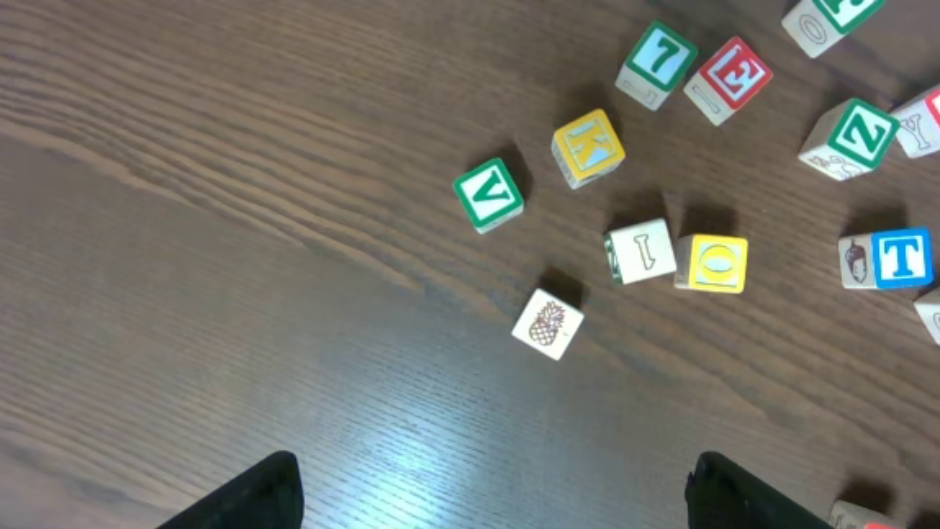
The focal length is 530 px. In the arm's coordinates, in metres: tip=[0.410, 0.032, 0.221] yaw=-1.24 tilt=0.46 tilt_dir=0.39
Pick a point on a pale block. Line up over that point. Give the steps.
Pale block: at (549, 320)
Going straight down, the gripper lands at: (500, 352)
Error right in the image ~ 0.026 m
Error up in the image ~ 0.022 m
Image right, in the arm's axes = (cos(yaw), sin(yaw)) = (cos(-1.24), sin(-1.24)) = (0.325, -0.946)
Image up, in the arm's axes = (-sin(yaw), cos(yaw)) = (0.946, 0.325)
Move = error right * image right + error up * image up = 0.026 * (0.325, -0.946) + 0.022 * (0.946, 0.325) = (0.029, -0.017) m
New position = tip + move = (0.410, 0.032) + (0.029, -0.017) = (0.439, 0.015) m
Distance to move = sqrt(0.029**2 + (-0.017)**2) = 0.034 m
Lined up before moving (within 0.02 m)? 0.034 >= 0.02, so no
